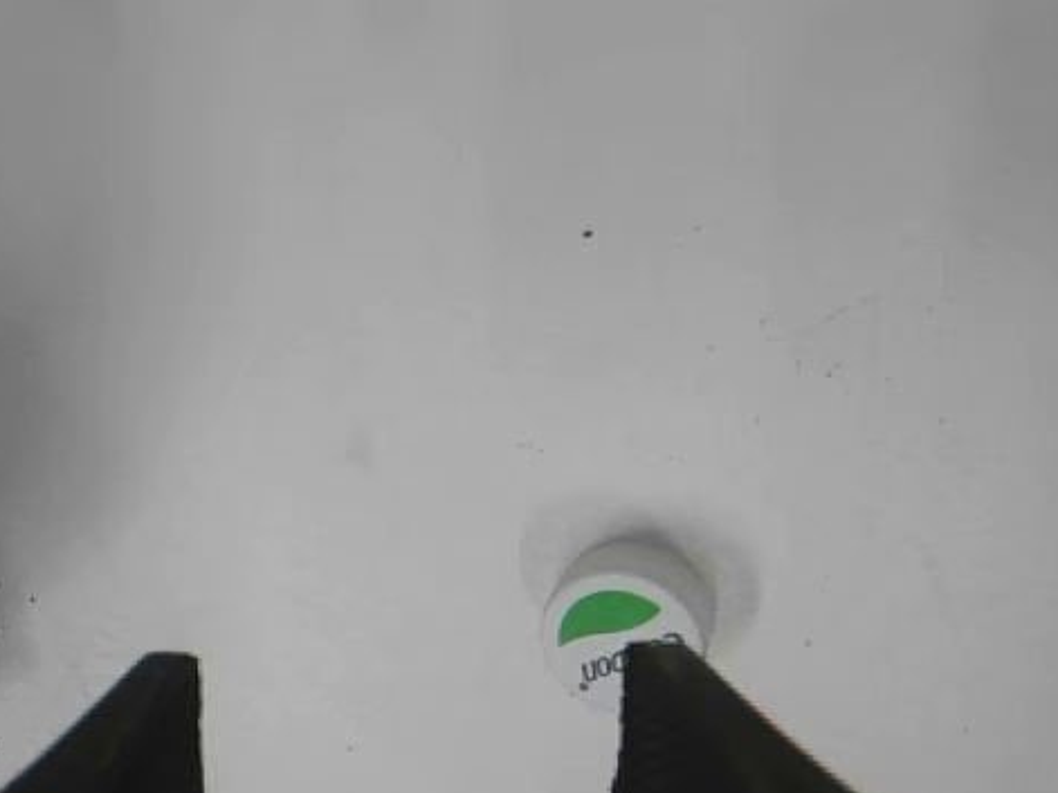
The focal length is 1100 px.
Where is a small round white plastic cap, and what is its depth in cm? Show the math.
Location: (630, 594)
Opposite edges: (553, 666), (692, 570)
Apparent span = sqrt((692 - 553)^2 + (666 - 570)^2) = 169 px
Physical span ≈ 3.1 cm
Distance from the camera = focal length * physical span / apparent span = 1100 * 3.1 / 169 = 20.2 cm
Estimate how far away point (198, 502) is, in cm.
24.6
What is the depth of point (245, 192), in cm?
21.2
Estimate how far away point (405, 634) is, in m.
0.236
